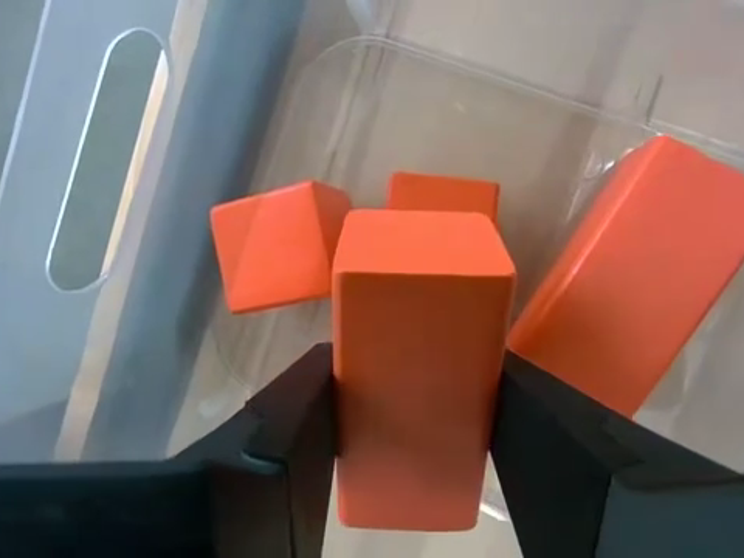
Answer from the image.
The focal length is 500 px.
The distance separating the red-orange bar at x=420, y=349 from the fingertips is 2.5 centimetres.
